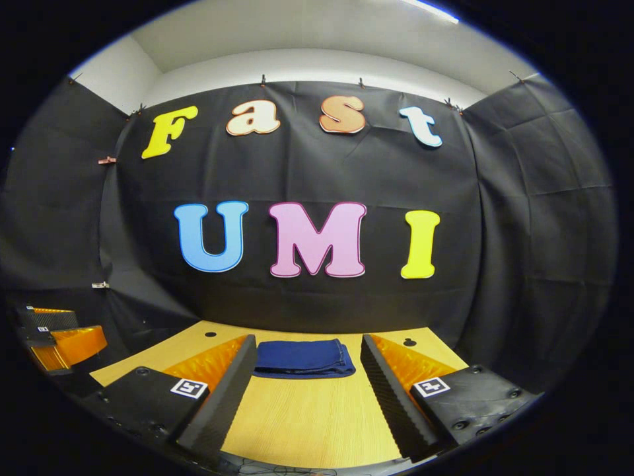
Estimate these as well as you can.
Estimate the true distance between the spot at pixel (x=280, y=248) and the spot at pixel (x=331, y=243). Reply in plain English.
Around 18.2cm.
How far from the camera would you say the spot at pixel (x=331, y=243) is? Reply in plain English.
Roughly 74.5cm from the viewpoint.
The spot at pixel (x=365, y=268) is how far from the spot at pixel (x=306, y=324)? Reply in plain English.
That's roughly 35.3cm.
